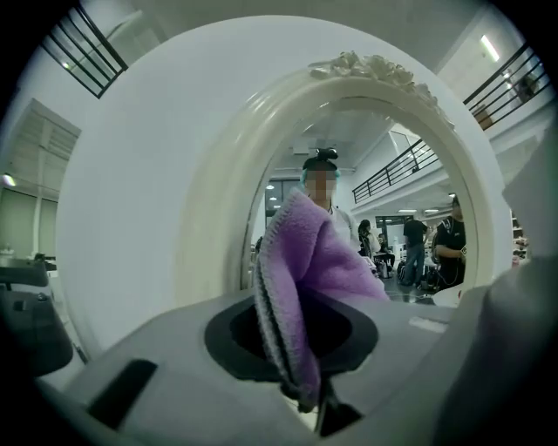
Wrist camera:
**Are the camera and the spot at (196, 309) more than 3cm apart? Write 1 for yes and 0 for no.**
1

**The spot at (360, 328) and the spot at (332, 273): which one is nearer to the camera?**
The spot at (360, 328).

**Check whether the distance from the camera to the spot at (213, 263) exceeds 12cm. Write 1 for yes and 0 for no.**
0

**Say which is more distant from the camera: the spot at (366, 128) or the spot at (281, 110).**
The spot at (366, 128).

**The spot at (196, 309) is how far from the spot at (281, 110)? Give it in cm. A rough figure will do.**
17cm.

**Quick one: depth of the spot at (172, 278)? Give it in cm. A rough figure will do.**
9cm.

